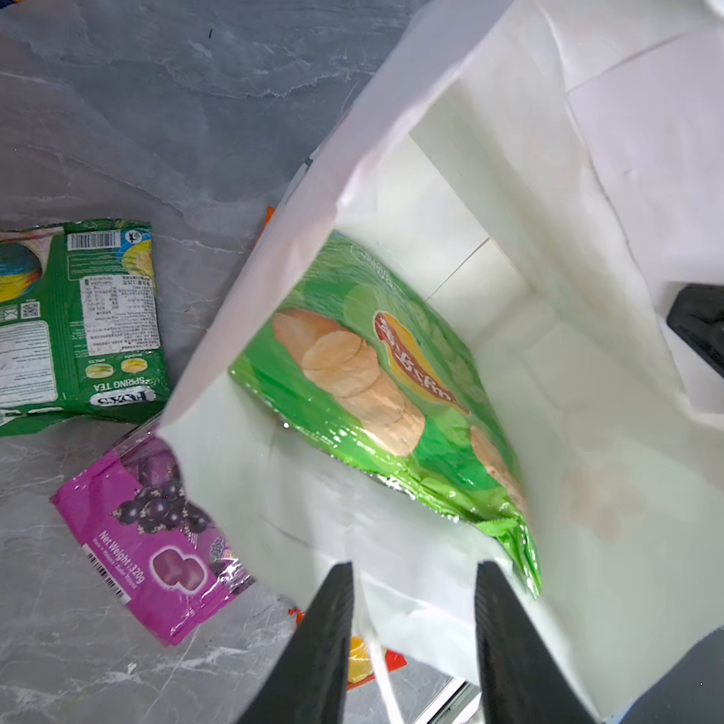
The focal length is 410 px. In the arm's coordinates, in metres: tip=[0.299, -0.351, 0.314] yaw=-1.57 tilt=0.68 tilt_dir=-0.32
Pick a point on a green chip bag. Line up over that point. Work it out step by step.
Green chip bag: pixel (384, 402)
Spot straight below the gripper: (374, 533)
Error right in the picture: about 0.006 m
Error up in the picture: about 0.045 m
Picture right, in the arm's axes = (cos(yaw), sin(yaw)) = (cos(-1.57), sin(-1.57)) = (0.001, -1.000)
Picture up, in the arm's axes = (-sin(yaw), cos(yaw)) = (1.000, 0.001)
Move = error right * picture right + error up * picture up = 0.006 * (0.001, -1.000) + 0.045 * (1.000, 0.001) = (0.045, -0.006) m
Target = tip + move = (0.299, -0.351) + (0.045, -0.006) = (0.344, -0.357) m
Length of the move = sqrt(0.045^2 + (-0.006)^2) = 0.045 m
Lined up to begin with (within 0.02 m)? 0.045 >= 0.02, so no
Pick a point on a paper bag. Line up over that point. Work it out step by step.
Paper bag: pixel (634, 157)
Spot straight below the gripper: (374, 533)
Error right in the picture: about 0.064 m
Error up in the picture: about 0.106 m
Picture right, in the arm's axes = (cos(yaw), sin(yaw)) = (cos(-1.57), sin(-1.57)) = (0.001, -1.000)
Picture up, in the arm's axes = (-sin(yaw), cos(yaw)) = (1.000, 0.001)
Move = error right * picture right + error up * picture up = 0.064 * (0.001, -1.000) + 0.106 * (1.000, 0.001) = (0.106, -0.064) m
Target = tip + move = (0.299, -0.351) + (0.106, -0.064) = (0.405, -0.415) m
Length of the move = sqrt(0.106^2 + (-0.064)^2) = 0.124 m
Lined up to begin with (within 0.02 m)? 0.124 >= 0.02, so no
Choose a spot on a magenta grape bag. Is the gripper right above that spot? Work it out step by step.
Magenta grape bag: pixel (157, 539)
Spot straight below the gripper: (374, 533)
Error right in the picture: about -0.123 m
Error up in the picture: about -0.036 m
Picture right, in the arm's axes = (cos(yaw), sin(yaw)) = (cos(-1.57), sin(-1.57)) = (0.001, -1.000)
Picture up, in the arm's axes = (-sin(yaw), cos(yaw)) = (1.000, 0.001)
Move = error right * picture right + error up * picture up = -0.123 * (0.001, -1.000) + (-0.036) * (1.000, 0.001) = (-0.036, 0.123) m
Target = tip + move = (0.299, -0.351) + (-0.036, 0.123) = (0.263, -0.228) m
Length of the move = sqrt((-0.036)^2 + 0.123^2) = 0.128 m
Lined up (within 0.02 m)? 0.128 >= 0.02, so no
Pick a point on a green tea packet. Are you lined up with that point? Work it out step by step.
Green tea packet: pixel (64, 326)
Spot straight below the gripper: (374, 533)
Error right in the picture: about -0.208 m
Error up in the picture: about 0.110 m
Picture right, in the arm's axes = (cos(yaw), sin(yaw)) = (cos(-1.57), sin(-1.57)) = (0.001, -1.000)
Picture up, in the arm's axes = (-sin(yaw), cos(yaw)) = (1.000, 0.001)
Move = error right * picture right + error up * picture up = -0.208 * (0.001, -1.000) + 0.110 * (1.000, 0.001) = (0.110, 0.208) m
Target = tip + move = (0.299, -0.351) + (0.110, 0.208) = (0.409, -0.143) m
Length of the move = sqrt(0.110^2 + 0.208^2) = 0.235 m
Lined up (within 0.02 m)? 0.235 >= 0.02, so no
